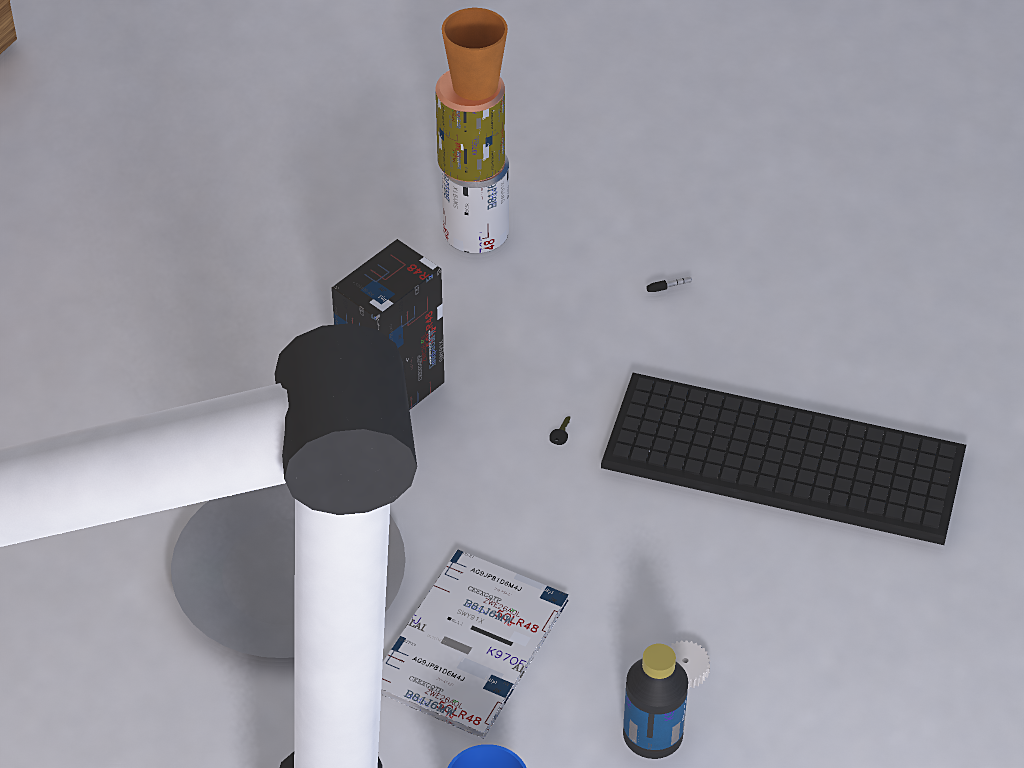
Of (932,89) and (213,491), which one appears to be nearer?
(213,491)

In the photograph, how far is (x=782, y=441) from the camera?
99.23 inches

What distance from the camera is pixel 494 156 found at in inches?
103.34

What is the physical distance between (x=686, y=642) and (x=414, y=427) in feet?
1.30

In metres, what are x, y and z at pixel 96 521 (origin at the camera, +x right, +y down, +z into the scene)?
(-0.301, 0.100, 1.763)

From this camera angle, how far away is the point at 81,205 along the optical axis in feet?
9.11

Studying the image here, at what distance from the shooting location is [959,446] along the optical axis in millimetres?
2520

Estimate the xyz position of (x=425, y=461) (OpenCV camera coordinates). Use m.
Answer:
(-0.090, 0.080, 2.523)

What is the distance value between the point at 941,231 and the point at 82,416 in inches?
38.59

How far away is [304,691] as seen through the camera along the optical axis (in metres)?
1.94

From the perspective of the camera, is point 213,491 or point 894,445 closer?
point 213,491

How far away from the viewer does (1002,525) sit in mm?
2469

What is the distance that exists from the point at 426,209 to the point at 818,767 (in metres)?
0.84

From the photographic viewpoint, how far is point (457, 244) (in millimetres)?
2719

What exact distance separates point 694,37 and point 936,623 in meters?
0.91

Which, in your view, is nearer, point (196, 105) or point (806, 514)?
point (806, 514)

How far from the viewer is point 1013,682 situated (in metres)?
2.34
